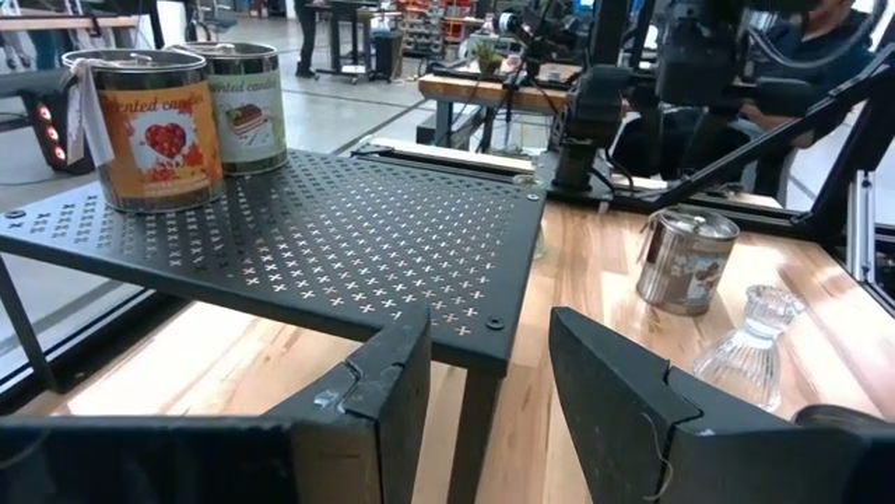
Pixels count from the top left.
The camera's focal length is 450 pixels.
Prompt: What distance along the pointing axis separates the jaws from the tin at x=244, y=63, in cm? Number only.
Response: 26.8

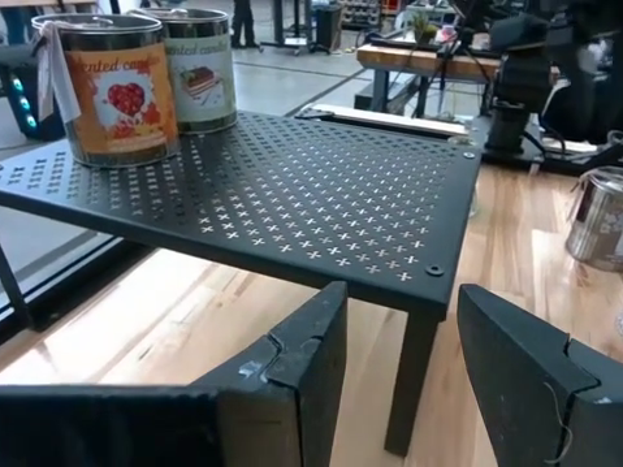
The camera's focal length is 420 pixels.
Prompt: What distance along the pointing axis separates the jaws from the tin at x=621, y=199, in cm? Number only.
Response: 33.3

